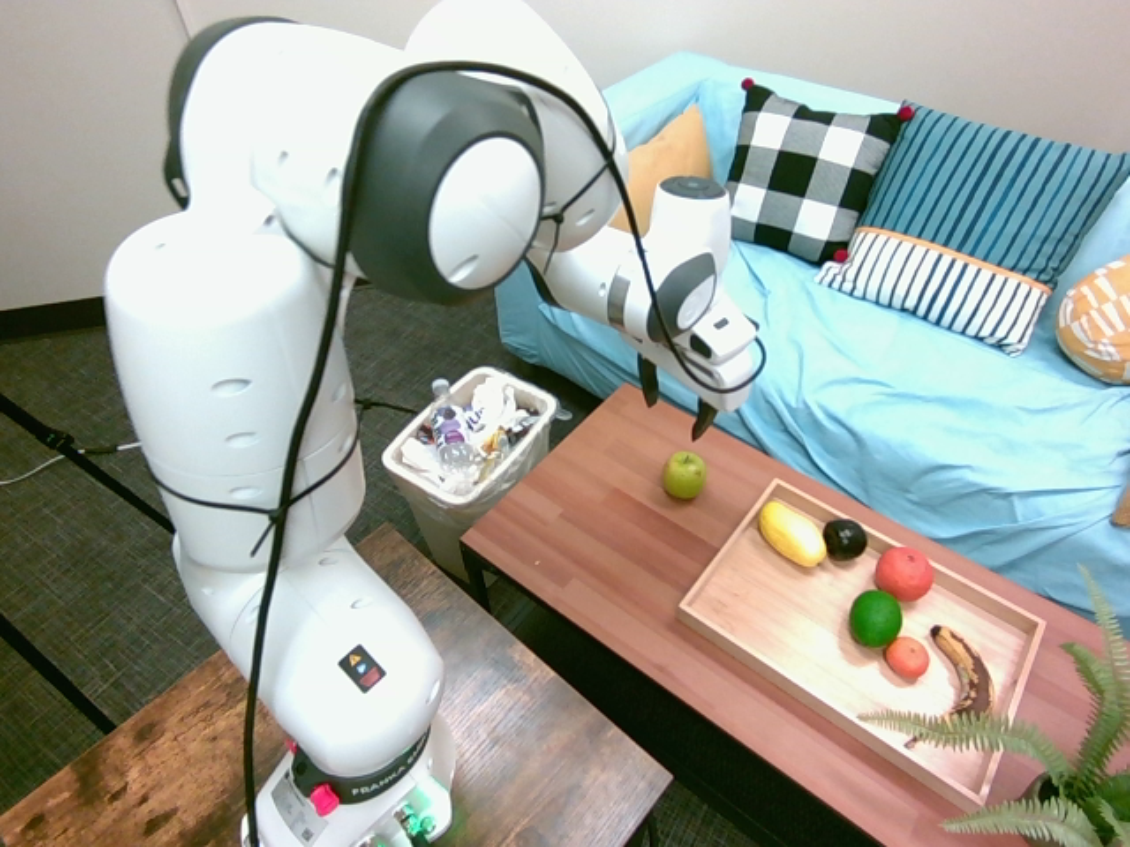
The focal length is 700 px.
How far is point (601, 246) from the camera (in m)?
0.709
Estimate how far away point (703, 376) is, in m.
0.836
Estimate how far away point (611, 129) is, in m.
0.478
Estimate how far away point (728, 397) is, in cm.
81.4
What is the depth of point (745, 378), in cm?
81.4
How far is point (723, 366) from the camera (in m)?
0.790
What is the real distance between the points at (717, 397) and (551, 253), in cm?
27.9
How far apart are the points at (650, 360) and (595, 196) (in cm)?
46.0
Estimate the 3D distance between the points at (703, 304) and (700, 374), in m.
0.135
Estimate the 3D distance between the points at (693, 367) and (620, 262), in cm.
20.4
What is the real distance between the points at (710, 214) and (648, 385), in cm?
30.8
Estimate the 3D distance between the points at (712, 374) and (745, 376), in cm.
3.9
